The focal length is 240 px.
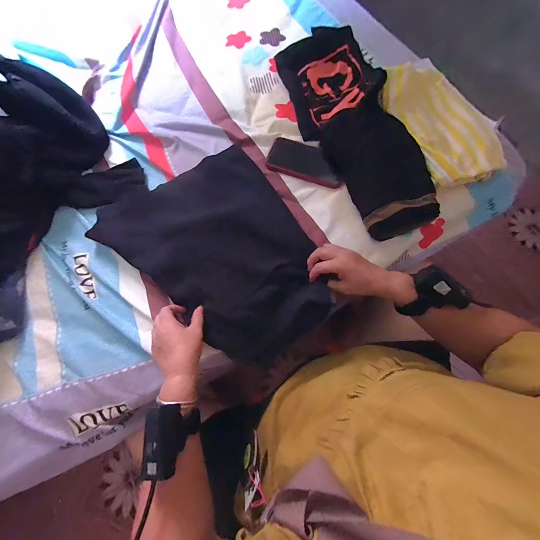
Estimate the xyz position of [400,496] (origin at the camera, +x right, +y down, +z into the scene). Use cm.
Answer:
(10.0, 17.3, 18.3)

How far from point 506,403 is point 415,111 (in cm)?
49.3

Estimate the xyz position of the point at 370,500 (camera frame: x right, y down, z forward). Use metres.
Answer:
(0.078, 0.180, 0.186)

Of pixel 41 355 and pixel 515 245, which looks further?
pixel 515 245

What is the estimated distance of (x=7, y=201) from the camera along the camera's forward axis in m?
0.436

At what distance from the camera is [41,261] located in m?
0.452

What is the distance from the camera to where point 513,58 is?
84.9cm

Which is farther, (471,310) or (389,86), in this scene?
(389,86)

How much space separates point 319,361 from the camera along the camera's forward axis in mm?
432

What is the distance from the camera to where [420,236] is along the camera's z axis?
0.454 metres

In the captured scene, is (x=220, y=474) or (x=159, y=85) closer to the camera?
(x=220, y=474)

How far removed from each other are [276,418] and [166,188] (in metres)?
0.472

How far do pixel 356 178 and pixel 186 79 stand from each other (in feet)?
1.571

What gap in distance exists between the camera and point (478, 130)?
0.440 meters

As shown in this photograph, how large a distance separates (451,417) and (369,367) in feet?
0.367

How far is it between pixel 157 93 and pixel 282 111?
305 mm

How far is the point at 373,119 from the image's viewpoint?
462 millimetres

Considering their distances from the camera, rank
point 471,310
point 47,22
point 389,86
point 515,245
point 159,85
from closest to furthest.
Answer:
point 471,310 → point 389,86 → point 159,85 → point 47,22 → point 515,245

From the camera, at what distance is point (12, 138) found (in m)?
0.458

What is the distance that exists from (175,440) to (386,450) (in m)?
0.216

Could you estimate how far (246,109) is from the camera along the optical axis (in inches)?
21.31

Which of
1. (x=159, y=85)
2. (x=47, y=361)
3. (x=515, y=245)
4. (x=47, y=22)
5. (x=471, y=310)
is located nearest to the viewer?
(x=471, y=310)

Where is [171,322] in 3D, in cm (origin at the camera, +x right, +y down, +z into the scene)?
(-14.9, 7.9, 36.1)
